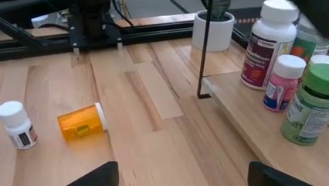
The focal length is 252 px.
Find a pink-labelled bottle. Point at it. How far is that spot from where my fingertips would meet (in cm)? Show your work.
Where the fingertips would meet: at (188, 170), depth ≈ 10.9 cm
Pink-labelled bottle: at (281, 83), depth ≈ 35.2 cm
Forward = object depth - fingertip depth = 35.2 - 10.9 = 24.3 cm
Right of the fingertips ≈ 15.5 cm
Down from the fingertips ≈ -8.0 cm
Distance = sqrt(forward^2 + right^2 + down^2) = sqrt(24.3^2 + 15.5^2 + (-8.0)^2) = 29.9 cm
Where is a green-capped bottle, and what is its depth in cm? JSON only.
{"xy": [315, 101], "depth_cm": 29.2}
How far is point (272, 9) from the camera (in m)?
0.350
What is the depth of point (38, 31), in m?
0.687
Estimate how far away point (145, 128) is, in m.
0.417
